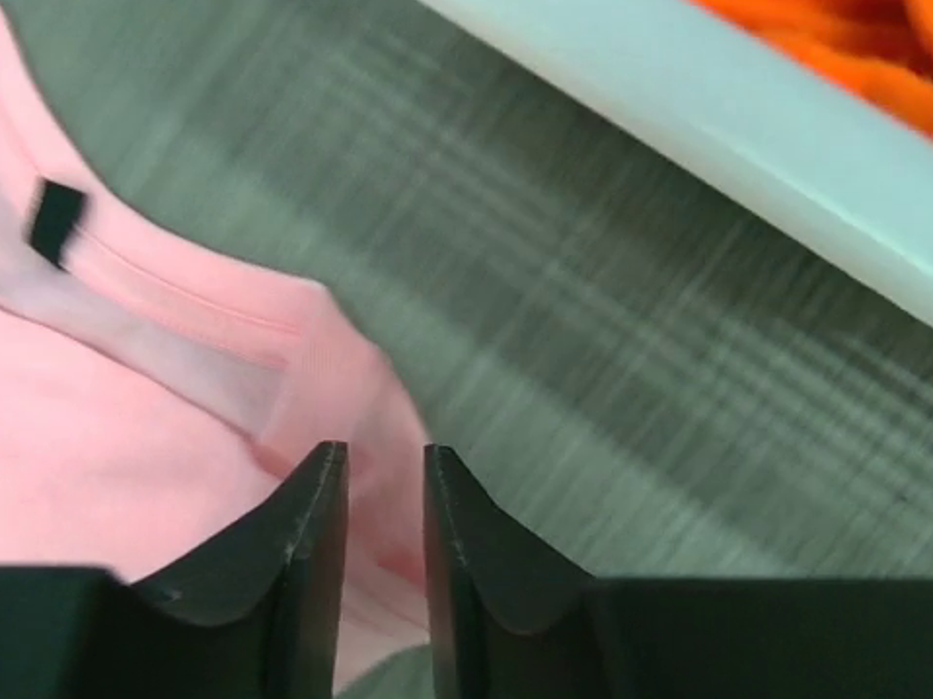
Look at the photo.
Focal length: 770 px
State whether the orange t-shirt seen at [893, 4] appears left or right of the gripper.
right
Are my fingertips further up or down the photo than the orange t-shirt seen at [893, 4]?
down
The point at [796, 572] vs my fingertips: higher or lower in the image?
lower
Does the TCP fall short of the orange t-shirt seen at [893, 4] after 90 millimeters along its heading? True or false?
false
